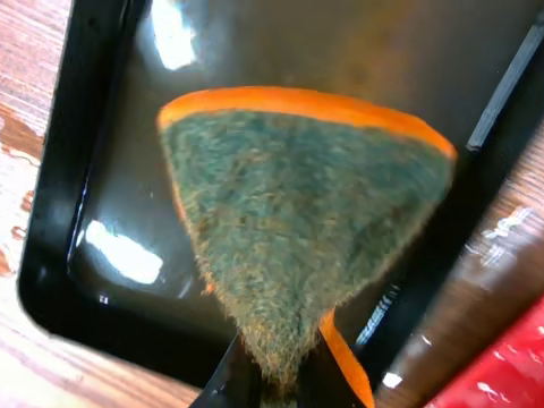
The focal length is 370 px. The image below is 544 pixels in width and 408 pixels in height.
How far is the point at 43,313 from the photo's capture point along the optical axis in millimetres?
193

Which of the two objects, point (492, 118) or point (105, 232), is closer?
point (492, 118)

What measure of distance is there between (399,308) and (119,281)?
159 mm

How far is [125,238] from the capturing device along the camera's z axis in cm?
20.9

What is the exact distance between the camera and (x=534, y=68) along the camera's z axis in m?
0.155

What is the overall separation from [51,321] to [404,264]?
0.188m

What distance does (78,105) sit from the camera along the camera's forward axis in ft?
0.556

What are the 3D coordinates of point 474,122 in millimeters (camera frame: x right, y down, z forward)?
(97, -39, 173)

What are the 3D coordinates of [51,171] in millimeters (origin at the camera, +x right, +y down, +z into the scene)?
(-101, -15, 170)

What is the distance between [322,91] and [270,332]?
0.443 ft

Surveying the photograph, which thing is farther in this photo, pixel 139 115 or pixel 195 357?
pixel 195 357

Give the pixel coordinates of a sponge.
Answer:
[304,215]

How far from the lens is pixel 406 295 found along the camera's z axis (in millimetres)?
190

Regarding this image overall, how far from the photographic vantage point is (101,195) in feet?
0.667

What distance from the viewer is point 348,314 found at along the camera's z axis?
0.210m

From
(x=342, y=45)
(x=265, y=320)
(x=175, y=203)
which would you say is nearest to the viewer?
(x=265, y=320)

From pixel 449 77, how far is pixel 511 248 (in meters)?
0.099

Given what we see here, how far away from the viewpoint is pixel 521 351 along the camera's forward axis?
211 millimetres
